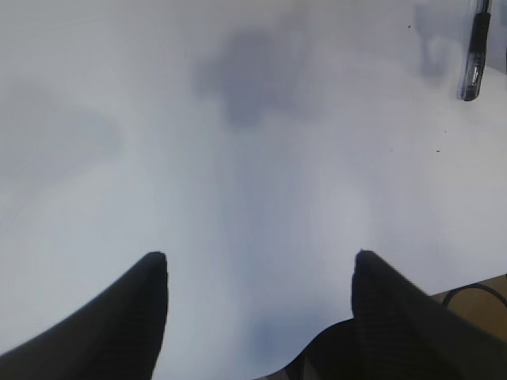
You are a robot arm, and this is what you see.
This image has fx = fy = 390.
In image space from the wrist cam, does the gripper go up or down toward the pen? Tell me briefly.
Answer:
Direction: up.
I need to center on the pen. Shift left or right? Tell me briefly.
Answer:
That's right.
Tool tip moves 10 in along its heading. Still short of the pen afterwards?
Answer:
no
